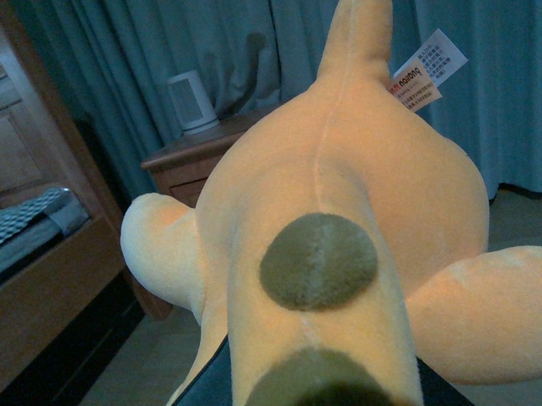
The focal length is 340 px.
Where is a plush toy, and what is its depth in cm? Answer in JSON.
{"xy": [300, 270], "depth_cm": 6.3}
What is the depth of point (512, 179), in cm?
105.1
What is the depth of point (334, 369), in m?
0.060
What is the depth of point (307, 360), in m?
0.061
